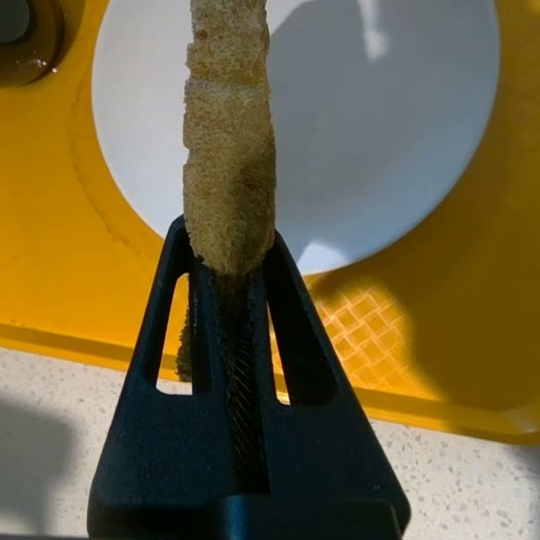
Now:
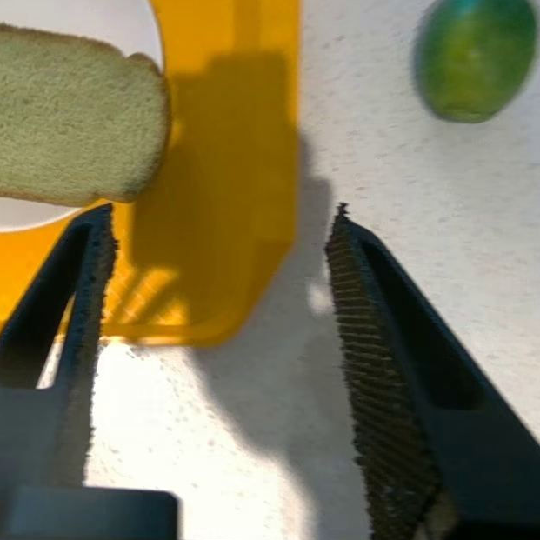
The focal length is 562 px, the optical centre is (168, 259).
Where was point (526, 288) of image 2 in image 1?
out of view
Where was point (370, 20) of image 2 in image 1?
out of view
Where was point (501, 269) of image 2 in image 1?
out of view
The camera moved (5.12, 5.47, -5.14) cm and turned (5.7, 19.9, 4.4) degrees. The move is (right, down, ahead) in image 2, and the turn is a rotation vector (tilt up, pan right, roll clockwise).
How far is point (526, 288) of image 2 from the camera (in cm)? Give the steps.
In image 1: out of view, so can't triangulate
Estimated depth ≈ 37.7 cm
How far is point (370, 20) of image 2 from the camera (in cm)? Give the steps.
In image 1: out of view, so can't triangulate
Estimated depth ≈ 37.1 cm
